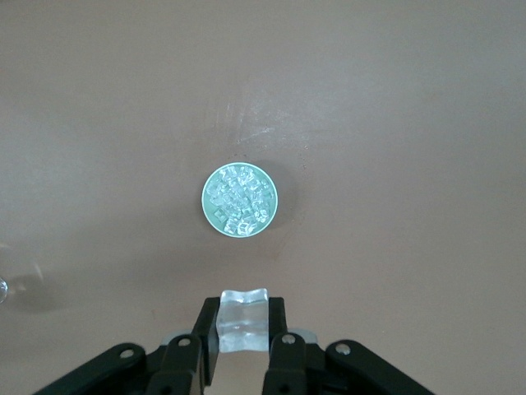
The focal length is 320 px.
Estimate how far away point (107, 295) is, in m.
0.645
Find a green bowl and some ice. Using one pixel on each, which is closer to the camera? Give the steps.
Green bowl: pixel (210, 209), depth ≈ 57.3 cm
Ice: pixel (242, 324), depth ≈ 13.9 cm
Comparison: 13.9 < 57.3
Answer: ice
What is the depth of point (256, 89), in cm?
58.5
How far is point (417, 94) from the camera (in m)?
0.586
